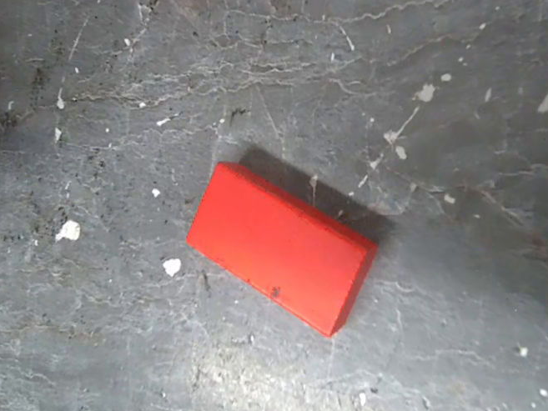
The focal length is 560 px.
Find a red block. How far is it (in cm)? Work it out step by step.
Position in the image: (261, 233)
Endpoints: (201, 203), (356, 292)
Size in pixels = √((356 − 201)² + (292 − 203)²) = 179 px
Physical size ≈ 6.1 cm
Distance from the camera = focal length × physical size / size in pixels = 560 × 6.1 / 179 = 19.1 cm
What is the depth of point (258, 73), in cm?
20.6
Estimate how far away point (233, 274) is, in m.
0.21
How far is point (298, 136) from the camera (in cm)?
20.0
